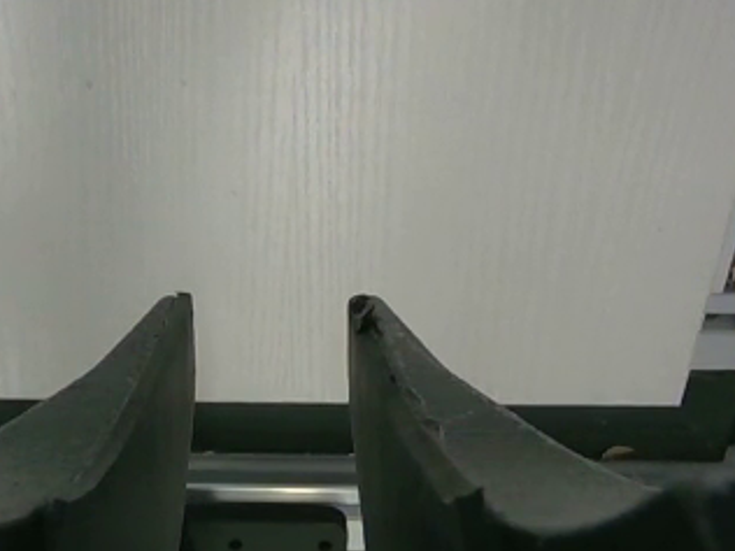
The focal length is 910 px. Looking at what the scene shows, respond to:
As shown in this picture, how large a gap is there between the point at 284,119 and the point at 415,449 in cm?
24.0

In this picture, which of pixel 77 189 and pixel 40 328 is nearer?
pixel 77 189

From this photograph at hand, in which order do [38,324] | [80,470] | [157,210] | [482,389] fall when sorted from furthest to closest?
[482,389] → [38,324] → [157,210] → [80,470]

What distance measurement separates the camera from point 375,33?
0.30 meters

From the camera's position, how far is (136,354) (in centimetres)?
11.3

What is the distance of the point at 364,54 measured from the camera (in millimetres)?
304

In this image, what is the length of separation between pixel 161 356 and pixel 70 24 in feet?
0.70

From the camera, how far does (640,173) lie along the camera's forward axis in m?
0.34

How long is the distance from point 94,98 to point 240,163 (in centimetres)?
5.6

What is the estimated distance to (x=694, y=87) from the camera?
0.32 metres

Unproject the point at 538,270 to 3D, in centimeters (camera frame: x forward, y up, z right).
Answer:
(35.6, 0.2, 6.5)

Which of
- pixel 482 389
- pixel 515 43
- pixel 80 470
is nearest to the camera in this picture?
pixel 80 470

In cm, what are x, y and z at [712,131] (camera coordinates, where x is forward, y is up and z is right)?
(33.1, 5.2, 12.2)

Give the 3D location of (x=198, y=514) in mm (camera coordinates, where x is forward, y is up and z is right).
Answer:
(403, -105, -75)

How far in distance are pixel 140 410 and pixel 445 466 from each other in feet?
0.11

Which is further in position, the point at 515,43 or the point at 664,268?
the point at 664,268

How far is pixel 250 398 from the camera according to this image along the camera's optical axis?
1.240ft

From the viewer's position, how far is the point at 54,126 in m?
0.31

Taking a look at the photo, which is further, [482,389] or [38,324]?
[482,389]

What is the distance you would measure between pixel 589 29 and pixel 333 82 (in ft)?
0.29

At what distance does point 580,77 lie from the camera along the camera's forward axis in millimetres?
315

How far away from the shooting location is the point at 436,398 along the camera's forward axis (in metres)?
0.10

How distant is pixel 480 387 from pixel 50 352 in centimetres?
17.6
